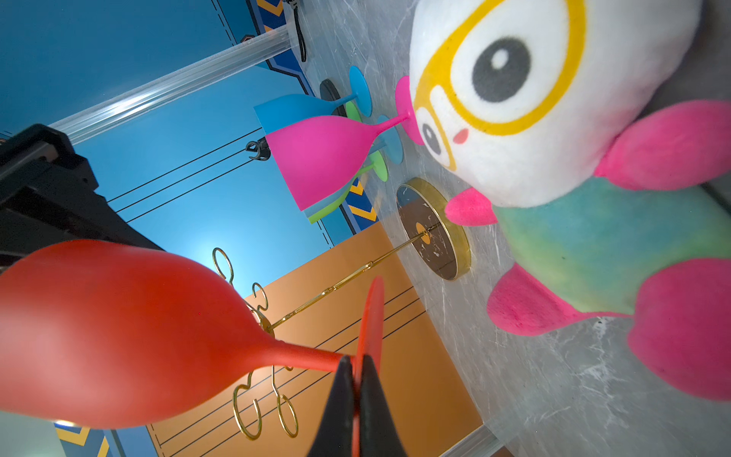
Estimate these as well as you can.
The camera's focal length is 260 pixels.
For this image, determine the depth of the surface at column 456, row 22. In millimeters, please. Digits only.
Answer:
104
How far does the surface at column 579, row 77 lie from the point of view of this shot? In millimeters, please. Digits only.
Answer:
86
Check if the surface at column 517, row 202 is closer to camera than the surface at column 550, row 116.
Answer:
no
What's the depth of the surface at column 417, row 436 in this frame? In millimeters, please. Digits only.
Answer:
690
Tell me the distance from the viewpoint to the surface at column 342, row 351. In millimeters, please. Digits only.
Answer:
701
